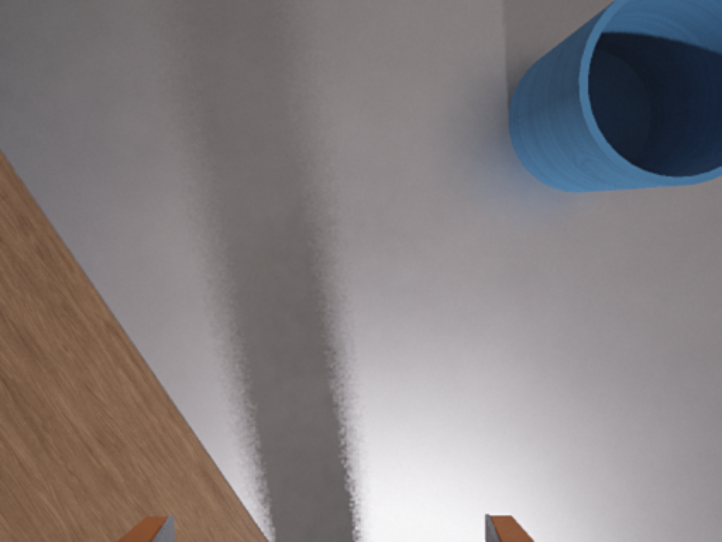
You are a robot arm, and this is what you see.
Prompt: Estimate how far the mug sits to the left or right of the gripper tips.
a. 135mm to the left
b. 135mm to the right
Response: b. 135mm to the right

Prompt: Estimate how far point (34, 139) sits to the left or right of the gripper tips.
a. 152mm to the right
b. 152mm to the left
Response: b. 152mm to the left

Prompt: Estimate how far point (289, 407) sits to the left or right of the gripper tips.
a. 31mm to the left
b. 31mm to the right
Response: a. 31mm to the left

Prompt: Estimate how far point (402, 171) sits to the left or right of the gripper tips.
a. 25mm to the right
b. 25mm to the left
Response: a. 25mm to the right

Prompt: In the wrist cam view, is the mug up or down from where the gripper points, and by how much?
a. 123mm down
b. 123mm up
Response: b. 123mm up

